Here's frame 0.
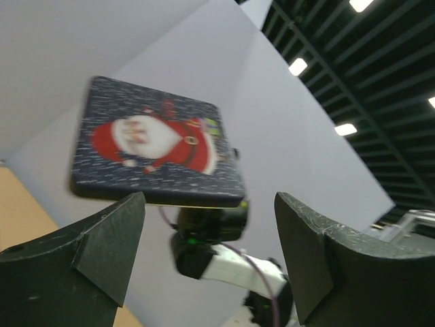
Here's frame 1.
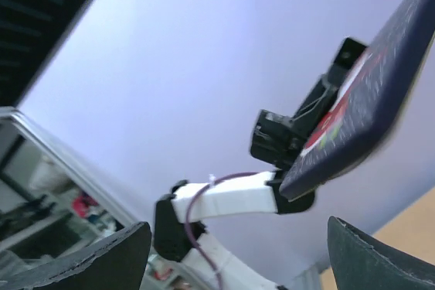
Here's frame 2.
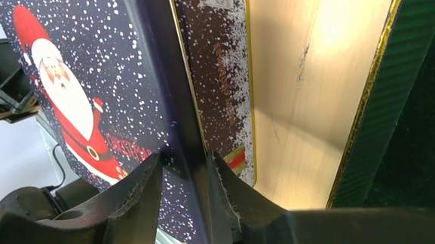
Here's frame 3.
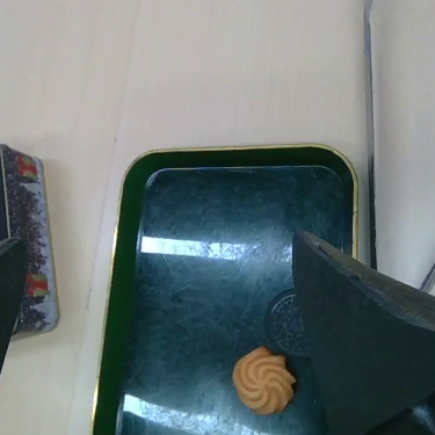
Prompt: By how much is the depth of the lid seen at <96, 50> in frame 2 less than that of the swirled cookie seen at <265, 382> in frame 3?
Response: 16.7 cm.

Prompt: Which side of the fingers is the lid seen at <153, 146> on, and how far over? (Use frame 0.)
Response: Left 5.8 cm.

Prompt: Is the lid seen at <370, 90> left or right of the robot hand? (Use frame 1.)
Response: Right.

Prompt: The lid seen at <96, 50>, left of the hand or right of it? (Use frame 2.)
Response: Left.

